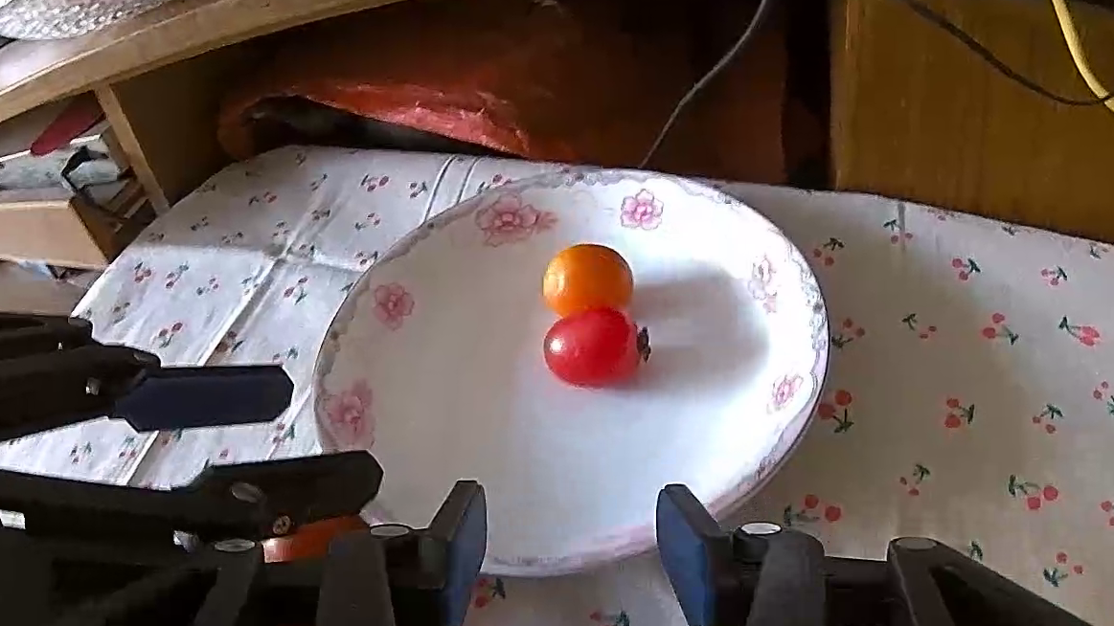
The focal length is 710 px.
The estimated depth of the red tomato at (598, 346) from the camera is 0.243 m.
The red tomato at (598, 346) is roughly 0.037 m across.
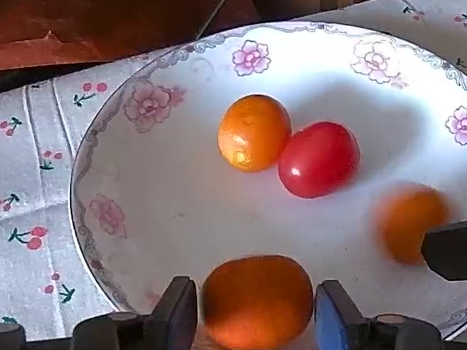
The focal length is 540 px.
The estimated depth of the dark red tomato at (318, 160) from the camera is 0.214 m.
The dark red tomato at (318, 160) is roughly 0.034 m across.
